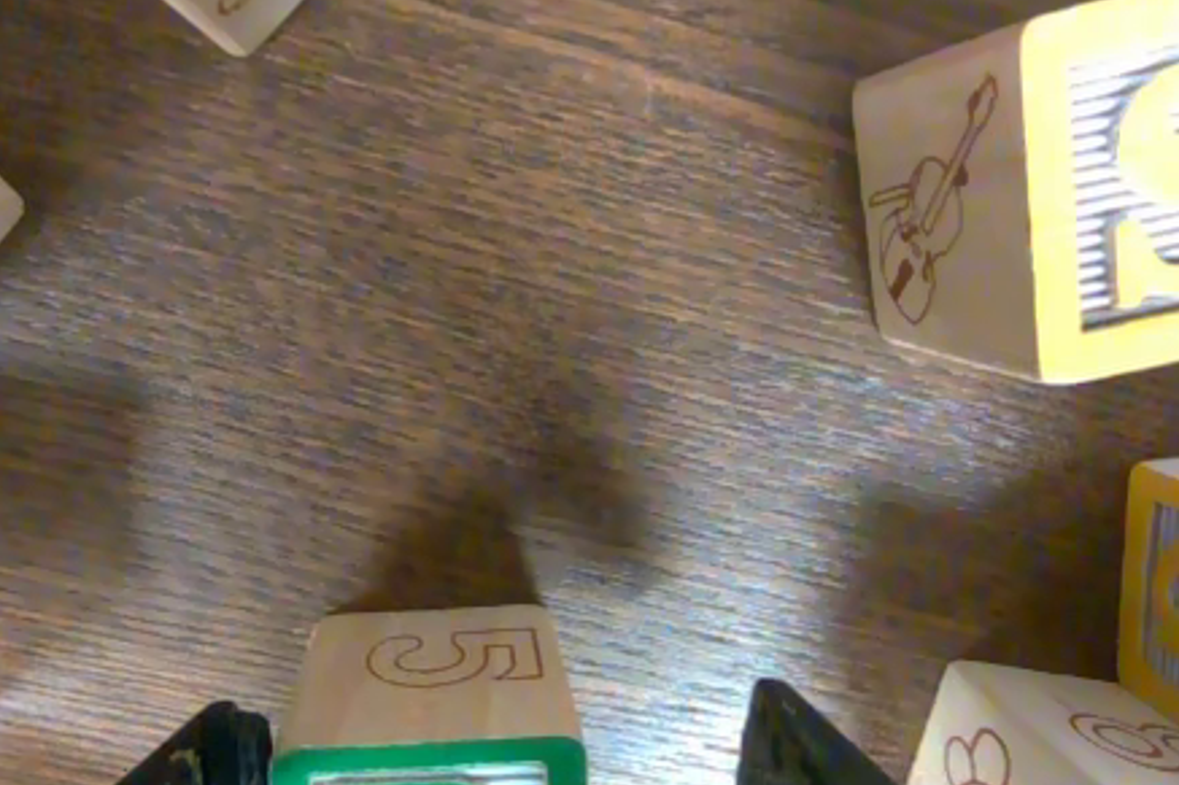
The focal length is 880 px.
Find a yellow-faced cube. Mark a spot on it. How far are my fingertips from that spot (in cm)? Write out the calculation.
Where the fingertips would meet: at (465, 748), depth ≈ 9.5 cm
Yellow-faced cube: at (1099, 152), depth ≈ 7.0 cm
Forward = object depth - fingertip depth = 7.0 - 9.5 = -2.5 cm
Right of the fingertips ≈ 5.2 cm
Down from the fingertips ≈ -5.7 cm
Total distance = sqrt(forward^2 + right^2 + down^2) = sqrt((-2.5)^2 + 5.2^2 + (-5.7)^2) = 8.1 cm
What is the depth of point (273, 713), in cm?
11.5
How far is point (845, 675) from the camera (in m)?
0.12
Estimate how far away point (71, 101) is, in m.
0.10
